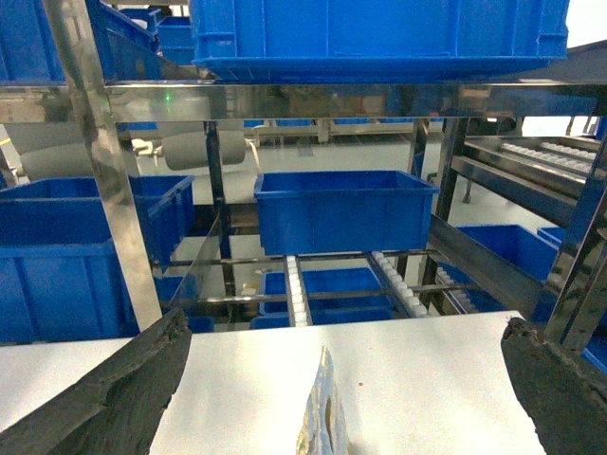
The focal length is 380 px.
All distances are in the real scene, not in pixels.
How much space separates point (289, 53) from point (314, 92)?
0.150 ft

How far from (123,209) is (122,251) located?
61mm

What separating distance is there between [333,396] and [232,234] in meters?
1.00

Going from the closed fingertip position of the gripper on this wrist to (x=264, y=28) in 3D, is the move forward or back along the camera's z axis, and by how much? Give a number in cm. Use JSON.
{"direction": "forward", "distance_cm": 27.4}

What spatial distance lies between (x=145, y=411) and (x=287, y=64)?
0.38m

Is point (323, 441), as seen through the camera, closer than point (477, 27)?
Yes

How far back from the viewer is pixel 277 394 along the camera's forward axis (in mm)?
480

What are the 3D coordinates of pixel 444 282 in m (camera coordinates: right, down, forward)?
(0.488, 0.172, 1.379)

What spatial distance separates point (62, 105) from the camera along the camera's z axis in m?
0.40

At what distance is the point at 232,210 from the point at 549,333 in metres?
0.95

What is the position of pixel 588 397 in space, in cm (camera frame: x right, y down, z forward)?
(5.3, 3.1, 7.2)

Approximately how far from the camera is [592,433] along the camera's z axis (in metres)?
0.07

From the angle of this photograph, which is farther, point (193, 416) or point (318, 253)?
point (318, 253)

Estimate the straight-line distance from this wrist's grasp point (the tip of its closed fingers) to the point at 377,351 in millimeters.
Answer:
471

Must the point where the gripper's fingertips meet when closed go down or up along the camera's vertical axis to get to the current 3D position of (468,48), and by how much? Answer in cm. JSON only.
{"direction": "up", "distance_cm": 22.0}

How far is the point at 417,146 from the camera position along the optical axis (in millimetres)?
1214

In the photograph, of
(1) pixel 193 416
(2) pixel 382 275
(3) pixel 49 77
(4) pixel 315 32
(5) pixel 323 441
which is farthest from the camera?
(2) pixel 382 275

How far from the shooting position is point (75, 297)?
1.980 feet

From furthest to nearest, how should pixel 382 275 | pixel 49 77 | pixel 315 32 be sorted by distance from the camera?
1. pixel 382 275
2. pixel 49 77
3. pixel 315 32

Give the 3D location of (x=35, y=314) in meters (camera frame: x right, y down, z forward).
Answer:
(-0.439, 0.128, 0.609)

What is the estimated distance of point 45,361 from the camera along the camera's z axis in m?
0.52

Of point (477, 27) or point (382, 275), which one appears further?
point (382, 275)

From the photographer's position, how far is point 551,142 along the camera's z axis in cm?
115.2

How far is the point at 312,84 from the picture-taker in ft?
1.32

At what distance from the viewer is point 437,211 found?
126.2cm

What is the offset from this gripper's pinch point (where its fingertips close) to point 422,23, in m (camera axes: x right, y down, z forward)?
(0.107, -0.241, 0.289)
